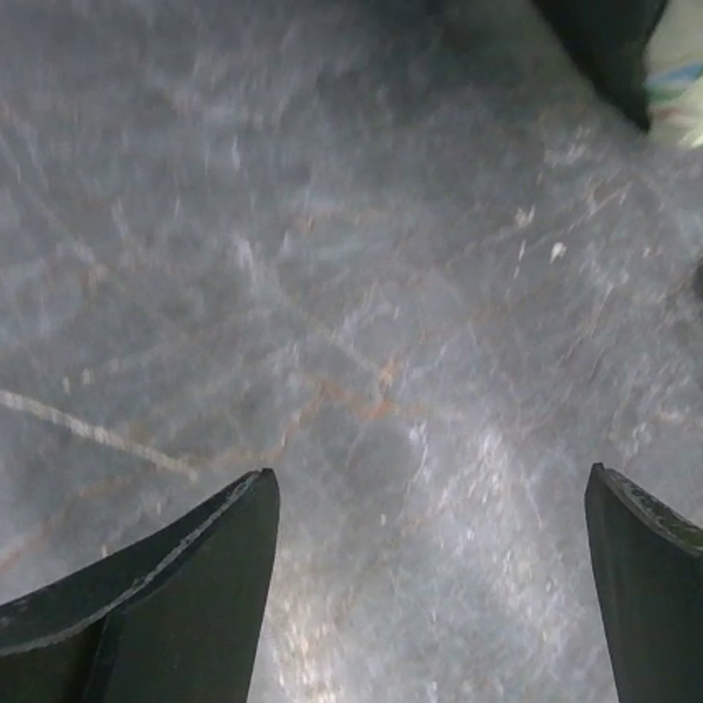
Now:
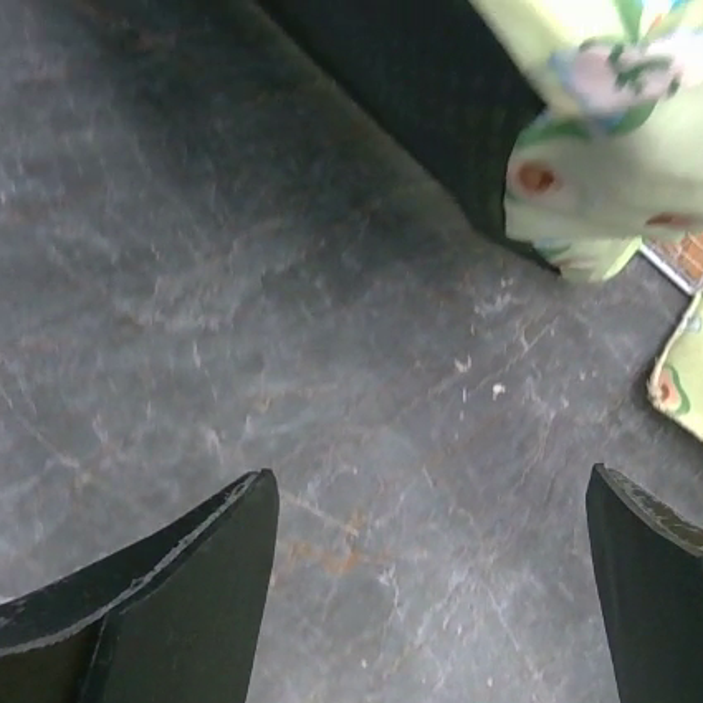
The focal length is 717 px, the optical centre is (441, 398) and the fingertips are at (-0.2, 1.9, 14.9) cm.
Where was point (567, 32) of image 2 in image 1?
out of view
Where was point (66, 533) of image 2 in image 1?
[76, 332]
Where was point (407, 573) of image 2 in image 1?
[439, 431]
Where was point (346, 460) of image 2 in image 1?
[389, 300]
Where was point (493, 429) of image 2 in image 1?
[547, 292]
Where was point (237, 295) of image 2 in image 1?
[287, 91]
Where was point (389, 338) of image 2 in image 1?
[450, 172]
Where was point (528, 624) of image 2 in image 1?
[554, 503]
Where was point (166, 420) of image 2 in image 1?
[195, 222]
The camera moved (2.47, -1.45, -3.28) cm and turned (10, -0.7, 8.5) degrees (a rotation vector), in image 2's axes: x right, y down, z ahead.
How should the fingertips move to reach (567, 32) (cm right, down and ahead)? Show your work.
In image 1: out of view, so can't triangulate
Depth by eye ≈ 13.0 cm
Right of the camera = (x - centre x) · depth / focal length = (567 - 441) · 13.0 / 717 = 2.3 cm
Down from the camera = (y - centre y) · depth / focal length = (32 - 398) · 13.0 / 717 = -6.6 cm
Offset = (right, down, depth) - fingertips = (2.3, -6.6, 13.0) - (-0.2, 1.9, 14.9) = (2.5, -8.5, -1.9) cm
If I closed now, would that point be between the fingertips? no
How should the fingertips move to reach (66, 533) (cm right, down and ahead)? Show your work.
In image 1: (76, 332)
Lens distortion: small
With the camera's turn undone = (76, 332) rotated by (-10, 0.7, -8.5) degrees = (88, 511)
Shift in x = 88 - 66 = 22 px
Pixels from centre = 88 - 441 = -353 px
Depth = (focal length · move right - pixels from centre · move ahead) / shift = (717 · 2.47 - (-353) · (-3.28)) / 22 = (1770.99 - 1157.84) / 22 = 613.15 / 22 = 27.9 cm
Right of the camera = (x - centre x) · depth / focal length = (66 - 441) · 27.9 / 717 = -14.6 cm
Down from the camera = (y - centre y) · depth / focal length = (533 - 398) · 27.9 / 717 = 5.3 cm
Offset = (right, down, depth) - fingertips = (-14.6, 5.3, 27.9) - (-0.2, 1.9, 14.9) = (-14.4, 3.4, 13.0) cm
If I closed now, would that point be between the fingertips? no
